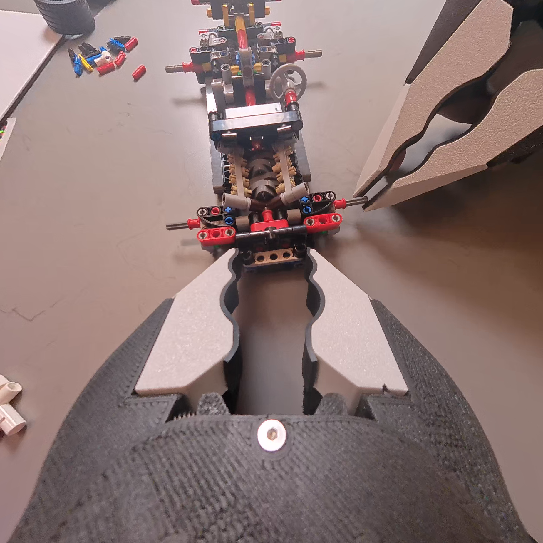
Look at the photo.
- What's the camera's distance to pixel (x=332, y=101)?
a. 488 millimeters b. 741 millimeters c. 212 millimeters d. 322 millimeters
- c
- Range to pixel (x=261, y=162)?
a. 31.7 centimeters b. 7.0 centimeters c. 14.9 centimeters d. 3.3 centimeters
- c
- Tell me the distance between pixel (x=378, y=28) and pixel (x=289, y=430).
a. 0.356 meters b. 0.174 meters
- a
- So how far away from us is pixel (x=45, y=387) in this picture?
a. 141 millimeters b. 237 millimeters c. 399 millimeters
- a
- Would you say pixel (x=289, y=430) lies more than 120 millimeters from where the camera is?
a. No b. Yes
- a
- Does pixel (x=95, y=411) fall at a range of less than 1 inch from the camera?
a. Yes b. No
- b
